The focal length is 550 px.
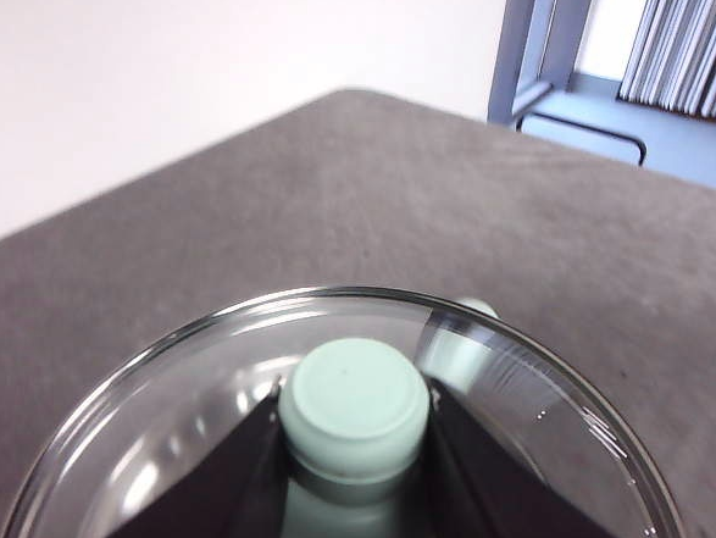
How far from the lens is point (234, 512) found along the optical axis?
0.077m

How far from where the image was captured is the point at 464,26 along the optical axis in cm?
118.1

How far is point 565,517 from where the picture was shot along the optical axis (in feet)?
0.237

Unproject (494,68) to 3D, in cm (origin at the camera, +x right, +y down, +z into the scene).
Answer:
(34.8, -51.0, 141.9)

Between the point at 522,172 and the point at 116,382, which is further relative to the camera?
the point at 522,172

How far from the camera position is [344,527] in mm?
110

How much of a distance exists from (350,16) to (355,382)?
840 mm

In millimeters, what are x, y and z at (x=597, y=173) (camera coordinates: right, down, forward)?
(296, -118, 691)

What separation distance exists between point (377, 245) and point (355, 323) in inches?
14.72

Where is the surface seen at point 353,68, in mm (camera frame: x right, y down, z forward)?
(-8, -327, 907)

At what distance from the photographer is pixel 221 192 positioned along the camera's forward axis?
2.035 ft

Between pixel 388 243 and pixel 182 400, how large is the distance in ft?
1.342

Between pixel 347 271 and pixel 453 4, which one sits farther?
pixel 453 4

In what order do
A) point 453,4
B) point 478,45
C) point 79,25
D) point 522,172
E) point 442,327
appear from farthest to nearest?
point 478,45
point 453,4
point 522,172
point 79,25
point 442,327

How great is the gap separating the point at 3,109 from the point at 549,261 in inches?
20.46

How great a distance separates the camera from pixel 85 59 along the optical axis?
0.533 meters

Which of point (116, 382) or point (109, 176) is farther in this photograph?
point (109, 176)

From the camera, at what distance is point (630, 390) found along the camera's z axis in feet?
1.375

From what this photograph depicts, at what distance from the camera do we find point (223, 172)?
25.74 inches

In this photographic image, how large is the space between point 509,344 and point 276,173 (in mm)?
525

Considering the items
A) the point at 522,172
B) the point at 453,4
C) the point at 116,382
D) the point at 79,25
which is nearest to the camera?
the point at 116,382

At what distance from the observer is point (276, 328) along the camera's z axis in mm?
177

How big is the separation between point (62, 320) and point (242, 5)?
42.9cm
